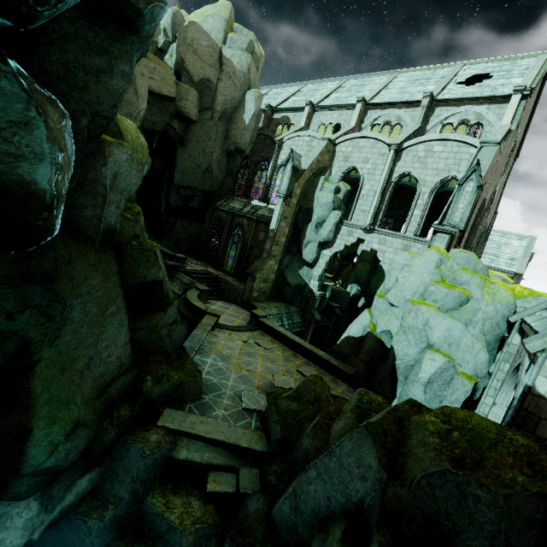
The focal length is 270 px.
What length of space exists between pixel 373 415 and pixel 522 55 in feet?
106

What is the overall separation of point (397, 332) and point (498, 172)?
16871mm

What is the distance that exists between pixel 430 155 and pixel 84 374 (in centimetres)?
2312

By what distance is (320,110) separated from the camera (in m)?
29.0

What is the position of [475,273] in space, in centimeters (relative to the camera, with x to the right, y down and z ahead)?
(935, 2, 1266)

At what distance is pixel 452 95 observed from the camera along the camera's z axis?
870 inches

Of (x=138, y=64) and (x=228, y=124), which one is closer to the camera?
(x=138, y=64)

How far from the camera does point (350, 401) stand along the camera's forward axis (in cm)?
824

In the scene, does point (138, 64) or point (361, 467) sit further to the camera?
point (138, 64)

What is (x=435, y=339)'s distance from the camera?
12.0 meters

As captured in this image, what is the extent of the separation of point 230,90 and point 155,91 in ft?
22.6

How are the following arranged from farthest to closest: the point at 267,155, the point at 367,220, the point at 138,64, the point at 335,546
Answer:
the point at 267,155, the point at 367,220, the point at 138,64, the point at 335,546

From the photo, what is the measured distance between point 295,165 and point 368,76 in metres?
19.0

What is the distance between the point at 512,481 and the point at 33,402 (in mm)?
9294

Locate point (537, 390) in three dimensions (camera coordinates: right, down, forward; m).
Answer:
(5.38, 2.38, 5.58)

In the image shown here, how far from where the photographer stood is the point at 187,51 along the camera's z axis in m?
24.2

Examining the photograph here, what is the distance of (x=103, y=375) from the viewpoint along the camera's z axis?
7945 millimetres

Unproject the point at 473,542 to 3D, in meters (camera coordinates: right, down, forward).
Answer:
(3.14, 4.23, 4.31)

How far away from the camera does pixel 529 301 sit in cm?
1127

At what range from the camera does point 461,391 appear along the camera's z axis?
11195mm

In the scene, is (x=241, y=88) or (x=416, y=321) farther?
(x=241, y=88)

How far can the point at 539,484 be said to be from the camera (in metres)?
4.16

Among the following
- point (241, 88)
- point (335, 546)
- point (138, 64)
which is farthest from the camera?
point (241, 88)
